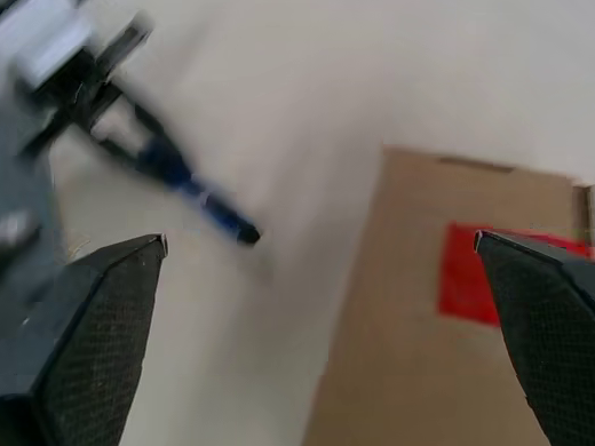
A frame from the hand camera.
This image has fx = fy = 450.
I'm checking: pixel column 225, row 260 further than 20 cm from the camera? Yes
